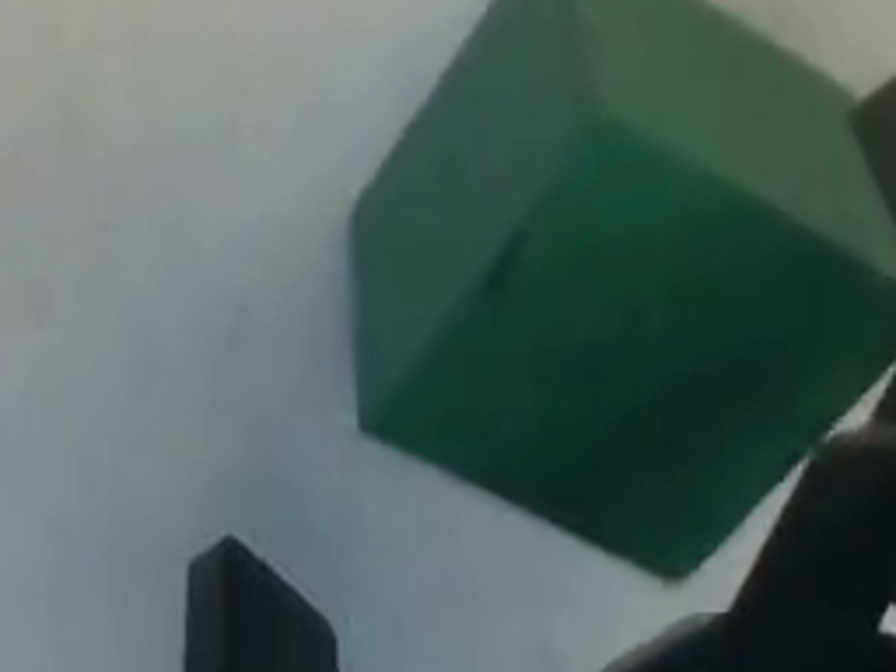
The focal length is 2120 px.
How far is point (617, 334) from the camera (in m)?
0.24
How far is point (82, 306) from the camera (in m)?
0.30
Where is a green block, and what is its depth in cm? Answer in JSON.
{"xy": [621, 299], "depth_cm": 23.9}
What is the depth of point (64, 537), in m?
0.33
